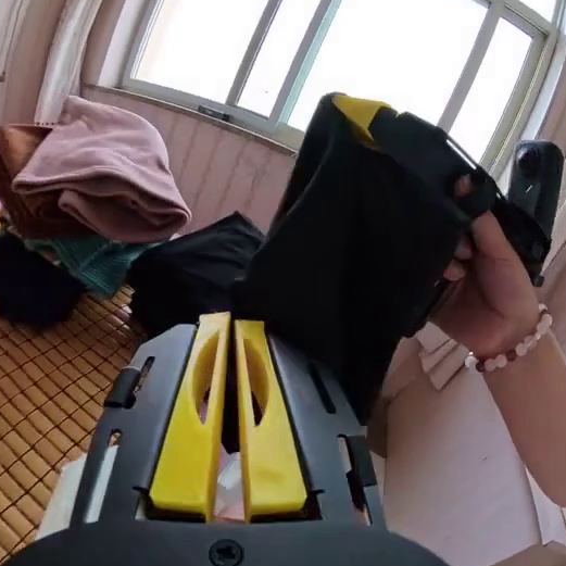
Query: How far away from the viewer does the pink garment at (92, 173) sit? Give it in meters. Roughly is fine. Return JSON.
Result: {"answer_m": 0.41}
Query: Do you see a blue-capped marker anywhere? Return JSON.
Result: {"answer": false}
